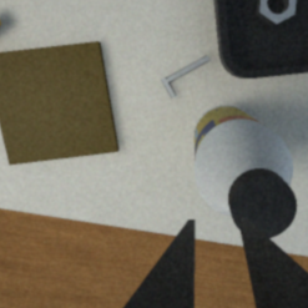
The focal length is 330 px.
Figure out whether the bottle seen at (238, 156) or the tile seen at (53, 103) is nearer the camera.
the bottle
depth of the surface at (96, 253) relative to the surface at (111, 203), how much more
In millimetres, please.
approximately 718 millimetres
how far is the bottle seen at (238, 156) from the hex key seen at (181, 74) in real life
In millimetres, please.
approximately 165 millimetres
